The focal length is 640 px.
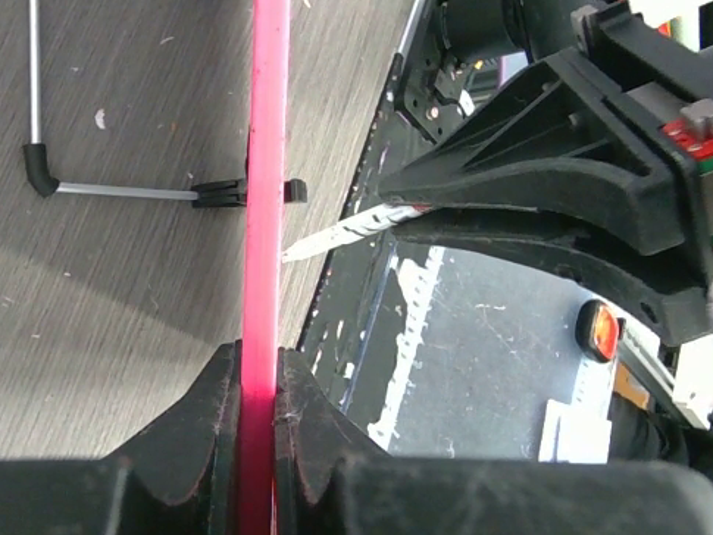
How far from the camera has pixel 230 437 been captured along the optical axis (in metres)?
0.090

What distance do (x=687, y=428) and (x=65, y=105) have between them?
114.9 cm

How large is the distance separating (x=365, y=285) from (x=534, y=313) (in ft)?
0.946

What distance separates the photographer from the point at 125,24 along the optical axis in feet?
1.074

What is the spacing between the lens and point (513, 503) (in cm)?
3.3

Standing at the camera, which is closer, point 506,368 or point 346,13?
point 346,13

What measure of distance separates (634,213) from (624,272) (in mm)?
31

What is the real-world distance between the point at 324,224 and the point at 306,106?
0.082 m

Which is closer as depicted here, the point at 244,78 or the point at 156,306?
the point at 156,306

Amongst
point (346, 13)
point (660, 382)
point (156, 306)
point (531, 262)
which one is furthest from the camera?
point (660, 382)

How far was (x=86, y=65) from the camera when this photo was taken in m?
0.310

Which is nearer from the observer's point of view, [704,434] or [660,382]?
[660,382]

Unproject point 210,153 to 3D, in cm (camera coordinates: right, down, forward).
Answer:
(-8.8, -6.8, 37.4)

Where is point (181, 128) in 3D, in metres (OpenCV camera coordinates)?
(-0.101, -0.080, 0.357)

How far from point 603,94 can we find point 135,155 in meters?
0.232

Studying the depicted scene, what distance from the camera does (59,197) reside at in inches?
11.84

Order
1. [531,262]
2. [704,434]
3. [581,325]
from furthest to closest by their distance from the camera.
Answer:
1. [704,434]
2. [581,325]
3. [531,262]

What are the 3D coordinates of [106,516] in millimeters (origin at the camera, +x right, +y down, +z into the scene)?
(-12, 12, 30)

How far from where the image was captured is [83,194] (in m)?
0.310

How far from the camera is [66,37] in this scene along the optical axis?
0.302 metres

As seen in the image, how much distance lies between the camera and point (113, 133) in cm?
32.3

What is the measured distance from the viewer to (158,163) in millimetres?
345

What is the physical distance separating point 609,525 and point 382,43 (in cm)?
50.6
